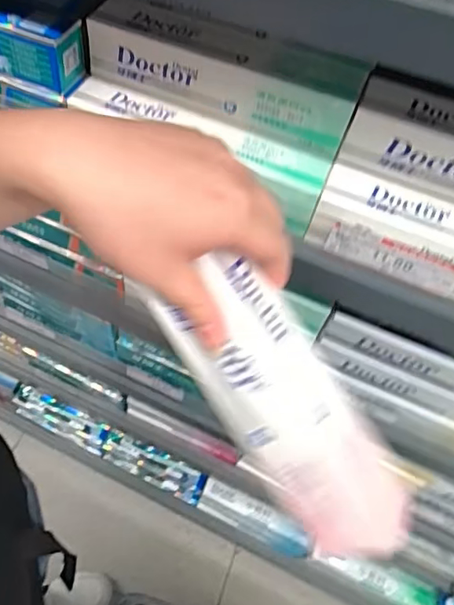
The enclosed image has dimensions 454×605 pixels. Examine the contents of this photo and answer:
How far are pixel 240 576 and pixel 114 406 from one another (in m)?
0.53

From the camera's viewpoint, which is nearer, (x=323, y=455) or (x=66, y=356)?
(x=323, y=455)

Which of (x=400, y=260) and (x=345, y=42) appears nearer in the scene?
(x=345, y=42)

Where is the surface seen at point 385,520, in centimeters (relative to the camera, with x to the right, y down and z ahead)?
(9.3, 12.7, 35.7)

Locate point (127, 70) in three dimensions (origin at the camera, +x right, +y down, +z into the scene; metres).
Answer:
(-0.088, -0.204, 0.425)

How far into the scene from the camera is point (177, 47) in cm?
39.0

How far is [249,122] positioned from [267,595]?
1.18m

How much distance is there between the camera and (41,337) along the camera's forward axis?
914 mm

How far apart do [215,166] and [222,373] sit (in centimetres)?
13.1

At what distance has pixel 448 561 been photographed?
3.246ft

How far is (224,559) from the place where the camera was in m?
1.32

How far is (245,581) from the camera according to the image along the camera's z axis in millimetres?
1311

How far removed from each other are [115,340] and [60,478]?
0.67 metres

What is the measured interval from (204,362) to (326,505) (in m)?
0.12

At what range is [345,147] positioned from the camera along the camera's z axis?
41.4cm

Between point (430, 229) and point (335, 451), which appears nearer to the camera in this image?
point (335, 451)

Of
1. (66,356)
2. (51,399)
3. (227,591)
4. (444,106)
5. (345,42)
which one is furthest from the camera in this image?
(227,591)

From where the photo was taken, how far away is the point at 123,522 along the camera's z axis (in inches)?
52.53

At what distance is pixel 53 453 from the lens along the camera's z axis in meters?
1.30

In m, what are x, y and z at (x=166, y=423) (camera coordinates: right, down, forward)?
(-0.121, 0.215, 1.027)

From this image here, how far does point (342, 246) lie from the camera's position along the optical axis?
1.417 feet

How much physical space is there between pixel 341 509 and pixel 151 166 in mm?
244

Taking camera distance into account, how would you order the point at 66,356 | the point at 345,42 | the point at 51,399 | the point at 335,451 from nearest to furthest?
the point at 345,42
the point at 335,451
the point at 66,356
the point at 51,399
